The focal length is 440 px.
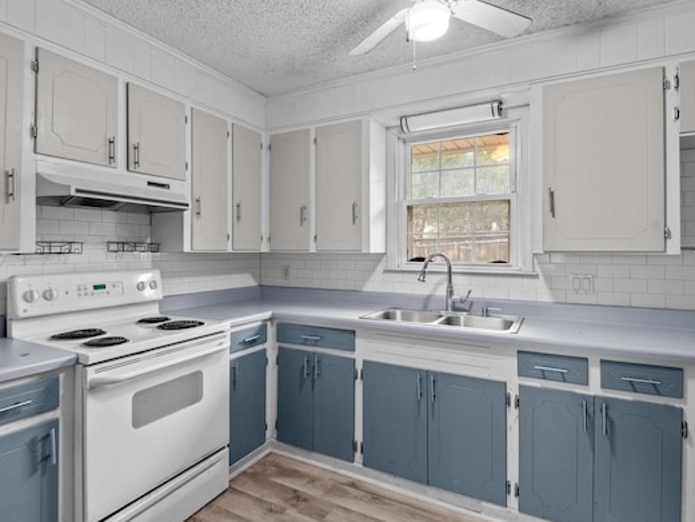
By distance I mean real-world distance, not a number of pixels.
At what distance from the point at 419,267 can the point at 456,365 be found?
97 cm

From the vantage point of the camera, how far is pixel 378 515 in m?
2.27

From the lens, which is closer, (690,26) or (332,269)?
(690,26)

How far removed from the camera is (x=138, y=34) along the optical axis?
2379mm

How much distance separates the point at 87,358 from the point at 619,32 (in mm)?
2955

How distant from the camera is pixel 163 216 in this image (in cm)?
275

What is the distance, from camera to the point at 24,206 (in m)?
1.86

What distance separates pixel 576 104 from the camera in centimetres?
237

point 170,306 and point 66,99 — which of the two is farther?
point 170,306

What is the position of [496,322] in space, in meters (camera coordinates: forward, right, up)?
(2.72, 0.91, -0.37)

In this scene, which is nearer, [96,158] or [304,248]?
[96,158]

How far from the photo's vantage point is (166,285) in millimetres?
2901

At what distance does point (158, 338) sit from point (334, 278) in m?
1.62

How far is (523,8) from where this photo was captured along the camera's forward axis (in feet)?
7.35

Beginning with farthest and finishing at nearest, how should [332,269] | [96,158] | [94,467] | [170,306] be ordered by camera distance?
1. [332,269]
2. [170,306]
3. [96,158]
4. [94,467]

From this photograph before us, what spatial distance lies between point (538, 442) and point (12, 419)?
222 centimetres

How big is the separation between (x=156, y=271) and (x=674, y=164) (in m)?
2.86

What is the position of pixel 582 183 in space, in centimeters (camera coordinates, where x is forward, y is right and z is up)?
(235, 123, 41)

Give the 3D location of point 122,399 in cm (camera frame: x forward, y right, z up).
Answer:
(185, -97, -60)

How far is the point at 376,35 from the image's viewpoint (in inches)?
76.3

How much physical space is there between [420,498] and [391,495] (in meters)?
0.16

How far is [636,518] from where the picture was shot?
1.96 meters

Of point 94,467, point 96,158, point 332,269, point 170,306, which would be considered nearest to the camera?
point 94,467
